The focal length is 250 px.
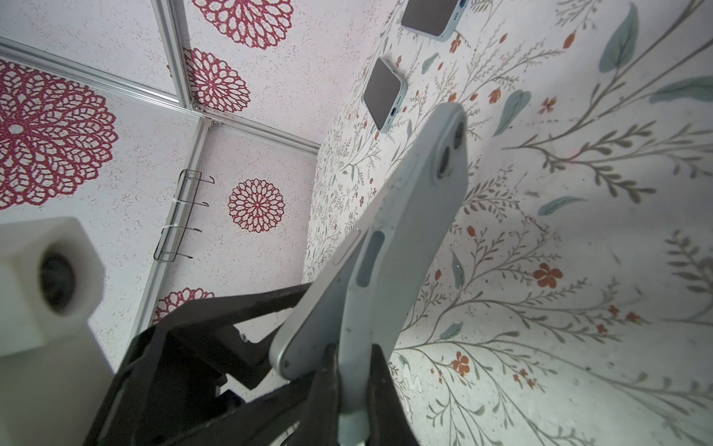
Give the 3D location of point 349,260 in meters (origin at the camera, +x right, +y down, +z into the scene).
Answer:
(-0.002, 0.016, 0.097)

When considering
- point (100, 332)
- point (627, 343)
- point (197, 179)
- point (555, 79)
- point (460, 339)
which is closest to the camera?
point (627, 343)

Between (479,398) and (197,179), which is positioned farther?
(197,179)

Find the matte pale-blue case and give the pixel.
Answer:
(416, 239)

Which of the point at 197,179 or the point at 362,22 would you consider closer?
the point at 362,22

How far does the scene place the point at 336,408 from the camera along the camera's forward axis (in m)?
0.065

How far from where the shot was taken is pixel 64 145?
2.120ft

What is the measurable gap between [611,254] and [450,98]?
19.1 cm

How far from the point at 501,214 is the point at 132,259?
831mm

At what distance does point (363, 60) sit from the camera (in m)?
0.572

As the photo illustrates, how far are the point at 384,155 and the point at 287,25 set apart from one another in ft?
1.313

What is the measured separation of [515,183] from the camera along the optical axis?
17.4cm

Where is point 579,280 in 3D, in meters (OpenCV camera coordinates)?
(0.118, 0.031, 0.131)

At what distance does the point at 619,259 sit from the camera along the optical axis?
4.65 inches

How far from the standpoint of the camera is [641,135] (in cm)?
11.9

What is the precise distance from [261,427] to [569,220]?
0.175 m

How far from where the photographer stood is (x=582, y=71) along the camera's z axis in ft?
0.485

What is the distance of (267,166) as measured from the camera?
2.811 ft
